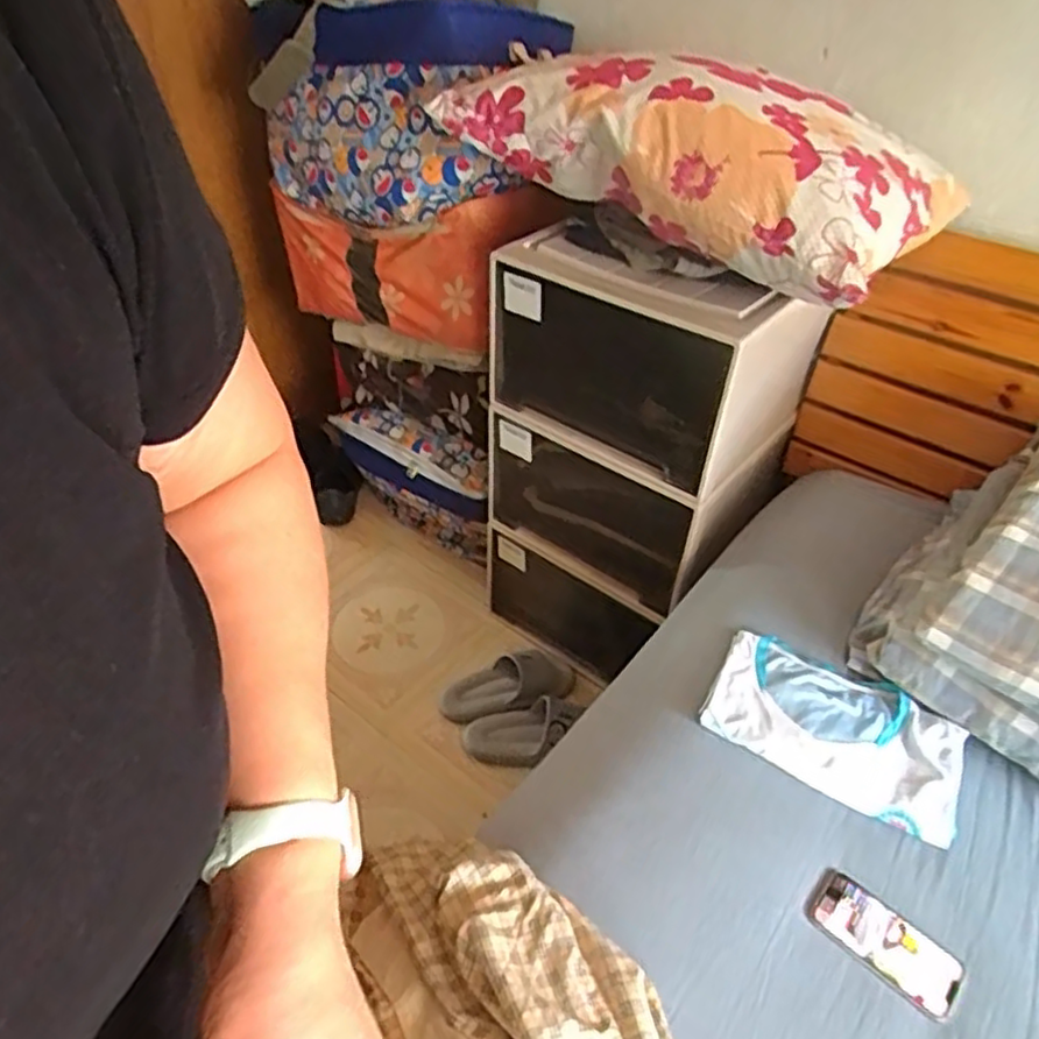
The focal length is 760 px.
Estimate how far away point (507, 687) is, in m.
1.522
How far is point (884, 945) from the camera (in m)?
0.786
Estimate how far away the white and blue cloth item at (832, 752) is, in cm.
95.3
